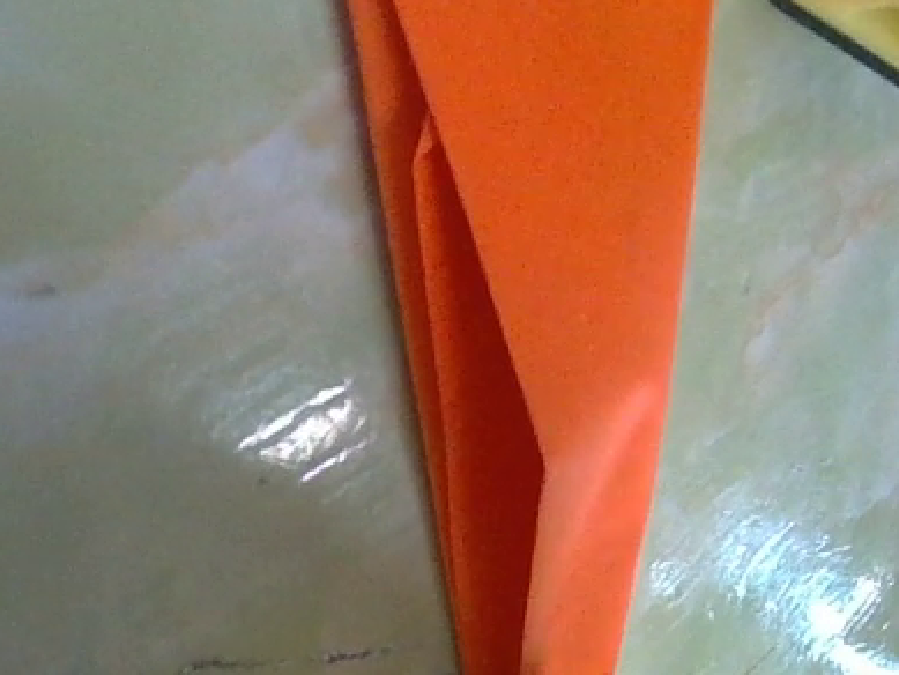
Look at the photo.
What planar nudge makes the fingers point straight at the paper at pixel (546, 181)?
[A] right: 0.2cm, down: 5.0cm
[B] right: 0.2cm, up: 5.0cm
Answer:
[B] right: 0.2cm, up: 5.0cm
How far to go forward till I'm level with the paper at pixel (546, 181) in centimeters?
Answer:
0.7cm
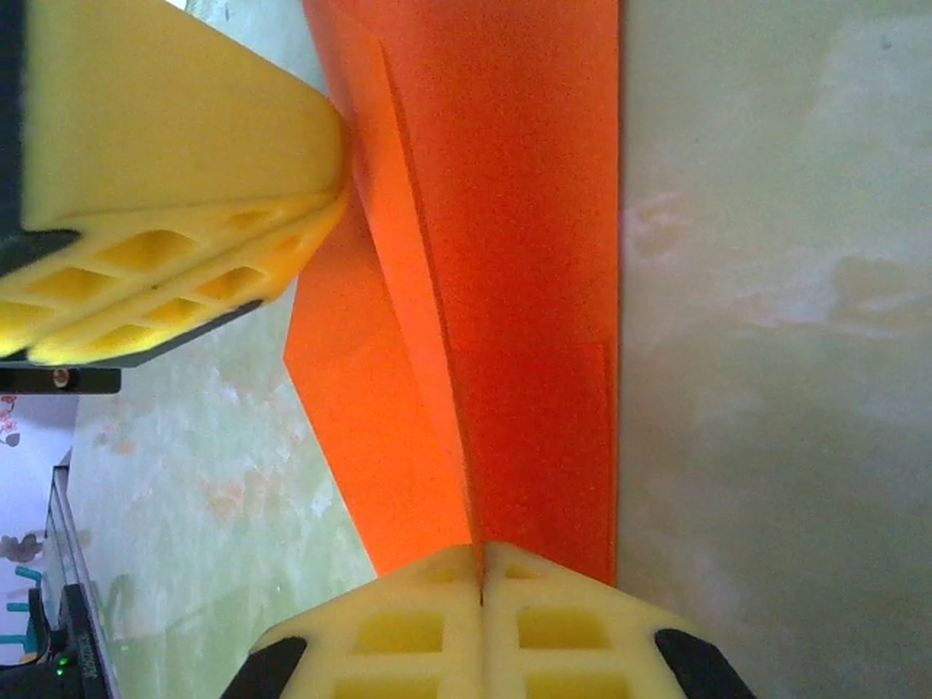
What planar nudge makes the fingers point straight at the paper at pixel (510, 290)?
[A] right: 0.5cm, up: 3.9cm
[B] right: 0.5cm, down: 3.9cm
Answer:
[A] right: 0.5cm, up: 3.9cm
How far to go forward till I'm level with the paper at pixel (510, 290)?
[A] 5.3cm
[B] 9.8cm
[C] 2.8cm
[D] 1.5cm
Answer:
[C] 2.8cm
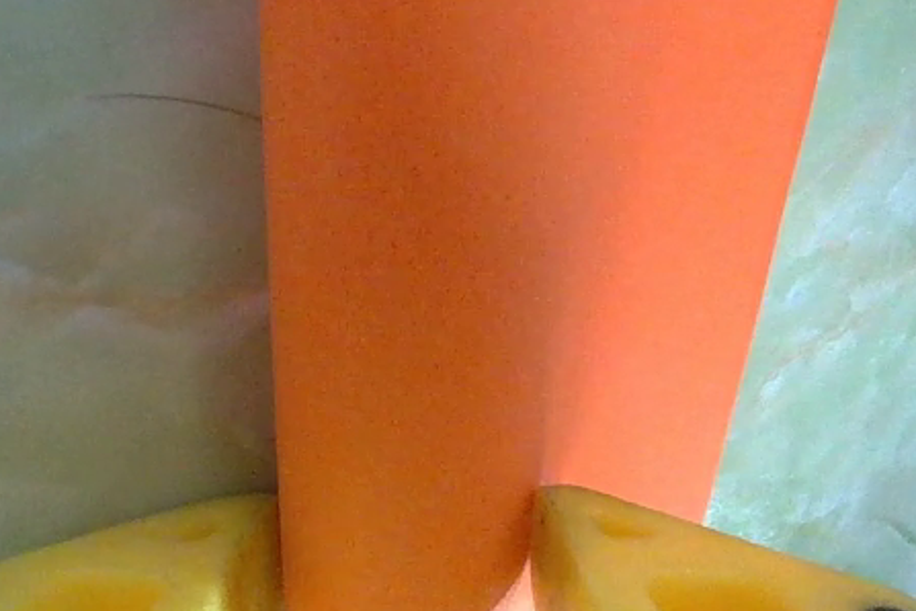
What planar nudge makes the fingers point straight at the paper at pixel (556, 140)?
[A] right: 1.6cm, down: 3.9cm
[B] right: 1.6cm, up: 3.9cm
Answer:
[B] right: 1.6cm, up: 3.9cm
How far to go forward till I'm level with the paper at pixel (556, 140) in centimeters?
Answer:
0.9cm
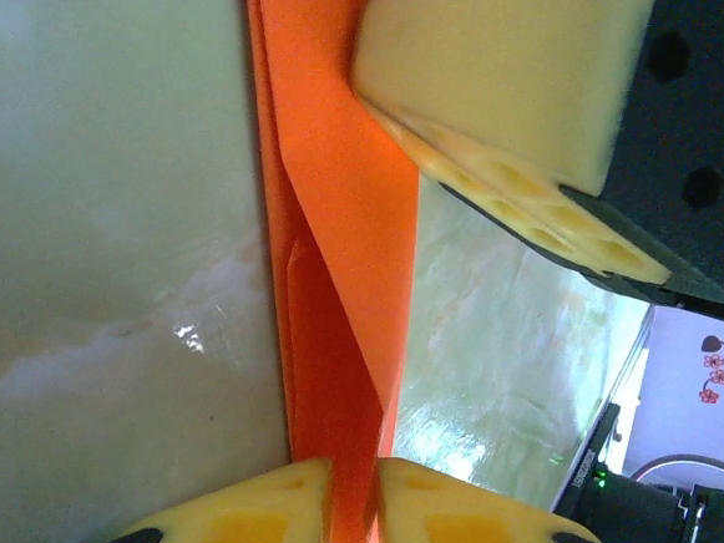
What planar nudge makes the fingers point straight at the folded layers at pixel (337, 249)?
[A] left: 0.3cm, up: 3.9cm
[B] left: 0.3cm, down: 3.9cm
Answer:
[A] left: 0.3cm, up: 3.9cm
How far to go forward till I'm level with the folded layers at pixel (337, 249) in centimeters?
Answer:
0.9cm
